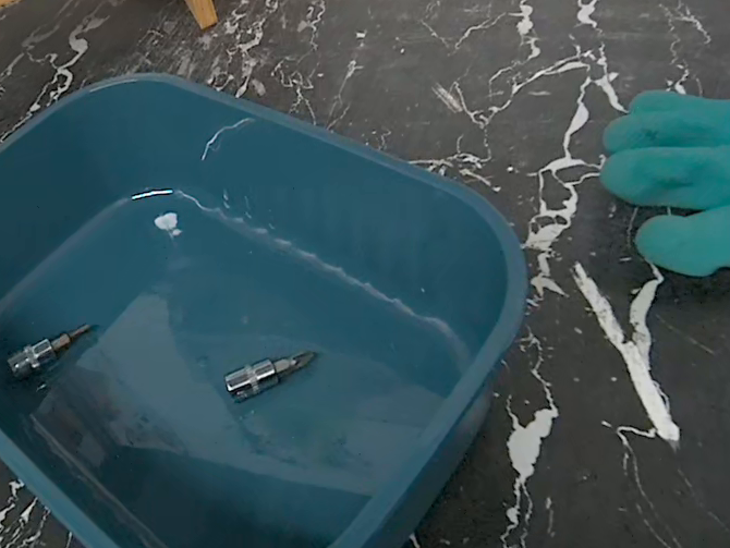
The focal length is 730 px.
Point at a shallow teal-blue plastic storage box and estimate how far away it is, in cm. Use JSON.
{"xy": [168, 216], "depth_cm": 38.2}
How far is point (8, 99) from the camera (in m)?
0.516
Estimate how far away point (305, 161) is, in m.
0.311
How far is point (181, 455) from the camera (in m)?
0.288
